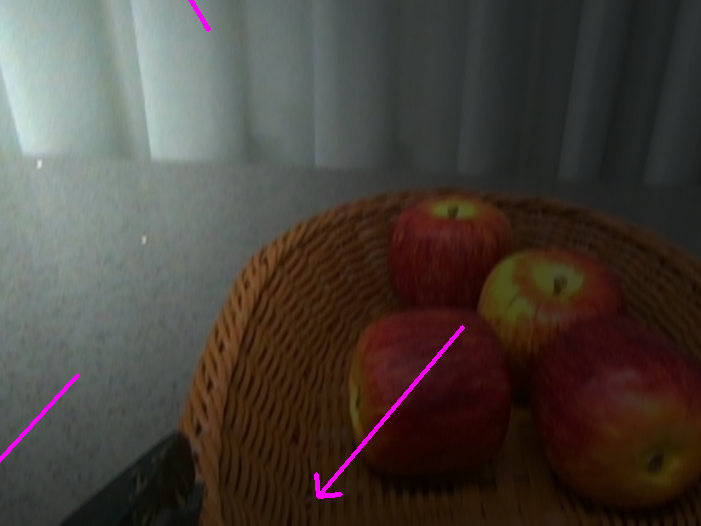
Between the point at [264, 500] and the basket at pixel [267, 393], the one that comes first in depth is the point at [264, 500].
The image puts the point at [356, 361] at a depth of eleven inches.
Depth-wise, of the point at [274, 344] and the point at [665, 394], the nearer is the point at [665, 394].
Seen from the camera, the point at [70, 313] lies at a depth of seventeen inches.
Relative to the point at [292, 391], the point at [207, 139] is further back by fourteen inches.
